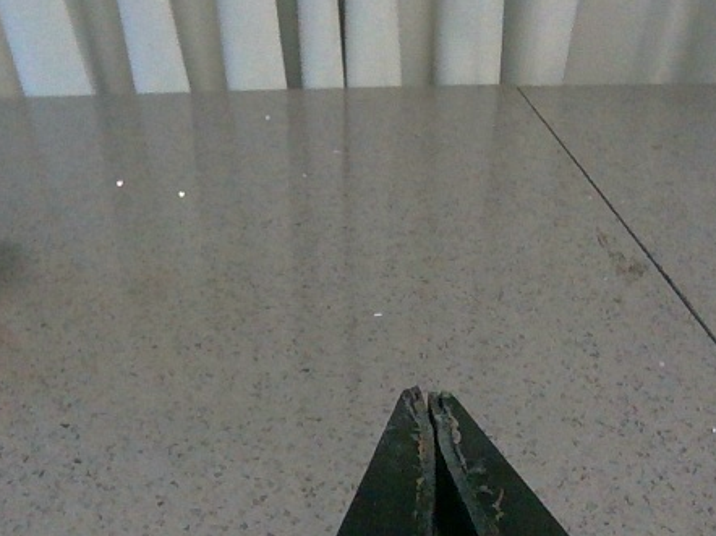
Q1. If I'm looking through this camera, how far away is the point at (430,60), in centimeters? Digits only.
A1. 72.8

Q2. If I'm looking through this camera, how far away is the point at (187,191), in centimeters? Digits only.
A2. 48.7

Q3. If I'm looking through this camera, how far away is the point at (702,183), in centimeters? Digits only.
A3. 49.3

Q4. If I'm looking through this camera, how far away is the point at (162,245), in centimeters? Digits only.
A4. 41.8

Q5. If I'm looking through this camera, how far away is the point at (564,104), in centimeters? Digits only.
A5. 65.6

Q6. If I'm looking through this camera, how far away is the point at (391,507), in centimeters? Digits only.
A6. 7.2

